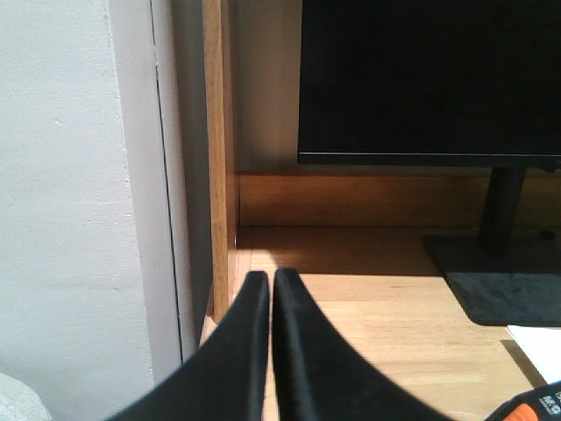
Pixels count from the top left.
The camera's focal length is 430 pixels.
**How far is the spot at 53,59 from where the picture was taken?**
About 34.0 centimeters from the camera.

**Find the depth of the spot at 50,24.**
32.9 centimeters from the camera.

**Let me know the depth of the spot at 231,331.**
8.4 centimeters or so.

**Tell which is farther away: the spot at 246,367 or the spot at 89,216.**
The spot at 89,216 is the more distant one.

**The spot at 408,86 is how far from the camera?**
Its depth is about 41.9 centimeters.

**Find the depth of the spot at 293,120.**
The depth is 62.4 centimeters.

